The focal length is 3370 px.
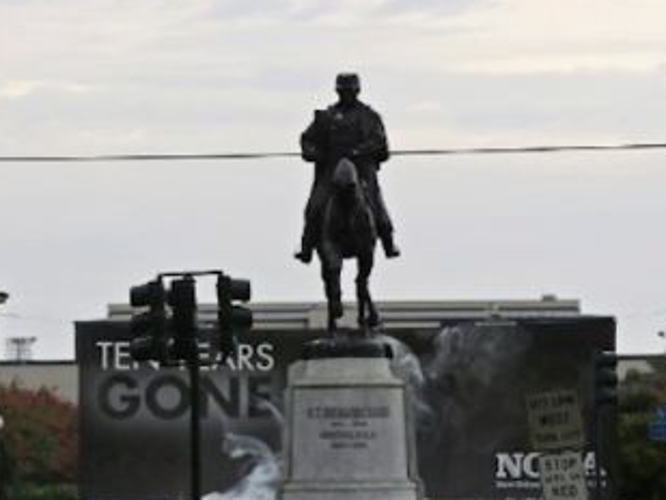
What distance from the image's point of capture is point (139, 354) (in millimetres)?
40233

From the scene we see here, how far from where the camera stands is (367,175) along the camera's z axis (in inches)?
1810

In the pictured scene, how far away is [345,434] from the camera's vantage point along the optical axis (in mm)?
45947

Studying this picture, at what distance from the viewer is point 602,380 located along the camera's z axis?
4576cm

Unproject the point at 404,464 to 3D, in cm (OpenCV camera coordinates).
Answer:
(98, 295, 4643)

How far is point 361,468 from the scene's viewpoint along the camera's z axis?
46065 millimetres

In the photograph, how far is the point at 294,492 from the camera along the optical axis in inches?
1813

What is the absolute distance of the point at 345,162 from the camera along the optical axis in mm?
45483

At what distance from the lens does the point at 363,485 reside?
151 ft

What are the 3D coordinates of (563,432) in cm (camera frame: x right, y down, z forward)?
(282, 223, 4124)

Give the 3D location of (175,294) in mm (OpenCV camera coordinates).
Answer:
(-1881, 528, 40330)

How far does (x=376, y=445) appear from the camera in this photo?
46.1 m
